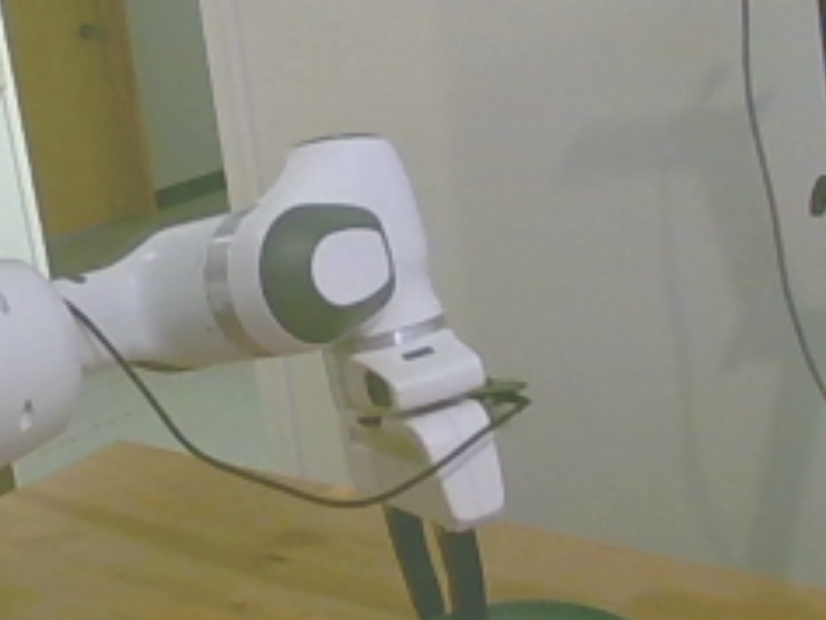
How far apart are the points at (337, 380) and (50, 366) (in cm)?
29.1
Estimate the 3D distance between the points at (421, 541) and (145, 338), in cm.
25.8
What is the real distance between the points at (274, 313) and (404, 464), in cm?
16.2
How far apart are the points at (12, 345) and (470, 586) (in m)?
0.390
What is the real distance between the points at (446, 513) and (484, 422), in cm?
6.1
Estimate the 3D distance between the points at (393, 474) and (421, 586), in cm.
10.0
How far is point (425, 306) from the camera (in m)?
0.894
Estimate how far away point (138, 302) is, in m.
0.865
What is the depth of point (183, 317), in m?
0.851
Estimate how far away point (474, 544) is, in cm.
88.6
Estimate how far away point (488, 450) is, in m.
0.842
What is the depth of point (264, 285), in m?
0.801
